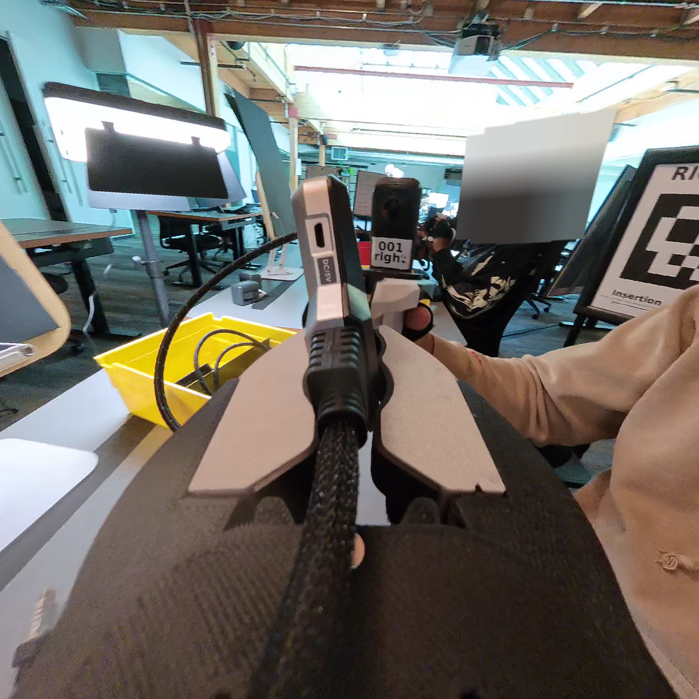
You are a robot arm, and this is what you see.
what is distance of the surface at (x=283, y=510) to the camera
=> I'd say 0.06 meters.
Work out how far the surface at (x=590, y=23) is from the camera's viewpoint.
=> Somewhere near 3.49 meters.
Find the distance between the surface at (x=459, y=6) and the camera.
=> I'd estimate 3.60 meters.
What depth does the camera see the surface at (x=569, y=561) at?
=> 0.05 meters.
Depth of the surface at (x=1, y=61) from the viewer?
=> Roughly 3.43 meters.
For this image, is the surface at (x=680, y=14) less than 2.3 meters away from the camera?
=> no
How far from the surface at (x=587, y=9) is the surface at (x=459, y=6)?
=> Best guess: 1.44 meters.
